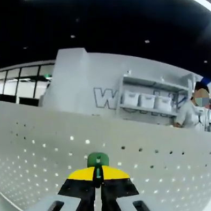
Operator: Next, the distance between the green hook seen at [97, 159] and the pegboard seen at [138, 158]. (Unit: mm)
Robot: ~67 mm
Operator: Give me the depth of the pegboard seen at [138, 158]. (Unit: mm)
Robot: ~148 mm
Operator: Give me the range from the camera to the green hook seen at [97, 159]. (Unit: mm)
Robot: ~118 mm
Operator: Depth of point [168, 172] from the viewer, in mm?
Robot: ~141 mm
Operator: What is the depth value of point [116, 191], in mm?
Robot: ~60 mm
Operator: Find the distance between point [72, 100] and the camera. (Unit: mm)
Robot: ~2548 mm
